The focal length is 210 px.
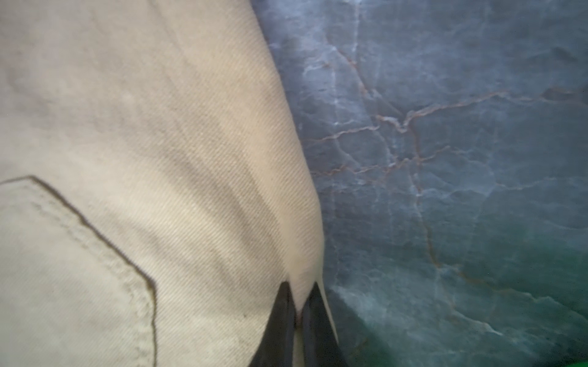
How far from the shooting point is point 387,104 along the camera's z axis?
0.09 metres

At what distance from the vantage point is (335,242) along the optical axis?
3.90 inches

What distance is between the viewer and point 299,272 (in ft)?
0.29

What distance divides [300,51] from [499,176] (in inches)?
3.84

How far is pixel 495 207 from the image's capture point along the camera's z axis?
3.47 inches

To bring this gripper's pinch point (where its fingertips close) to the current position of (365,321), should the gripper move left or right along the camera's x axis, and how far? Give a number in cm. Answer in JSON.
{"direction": "right", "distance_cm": 3.5}

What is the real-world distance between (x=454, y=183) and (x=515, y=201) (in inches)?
1.01

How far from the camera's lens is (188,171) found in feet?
0.28

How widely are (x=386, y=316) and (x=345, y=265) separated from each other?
31mm

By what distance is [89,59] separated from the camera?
0.08 metres

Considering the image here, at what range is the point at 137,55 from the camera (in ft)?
0.26

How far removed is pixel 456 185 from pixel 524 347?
79mm

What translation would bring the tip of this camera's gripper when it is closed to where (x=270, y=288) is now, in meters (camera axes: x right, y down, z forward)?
(-0.012, -0.001, 0.005)

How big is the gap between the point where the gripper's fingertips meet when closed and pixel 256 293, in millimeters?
20

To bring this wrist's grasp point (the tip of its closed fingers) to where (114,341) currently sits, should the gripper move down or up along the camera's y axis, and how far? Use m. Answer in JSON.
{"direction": "down", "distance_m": 0.018}

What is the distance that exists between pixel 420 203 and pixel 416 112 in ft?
0.12

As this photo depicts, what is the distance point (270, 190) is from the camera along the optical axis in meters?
0.09

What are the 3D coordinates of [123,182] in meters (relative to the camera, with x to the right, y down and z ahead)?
(-0.069, 0.001, 0.082)

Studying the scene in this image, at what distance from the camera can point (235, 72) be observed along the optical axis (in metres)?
0.09

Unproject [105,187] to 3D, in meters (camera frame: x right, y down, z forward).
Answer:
(-0.076, 0.003, 0.083)

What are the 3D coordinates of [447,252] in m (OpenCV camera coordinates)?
(0.069, 0.031, 0.093)

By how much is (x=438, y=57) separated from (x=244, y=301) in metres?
0.13
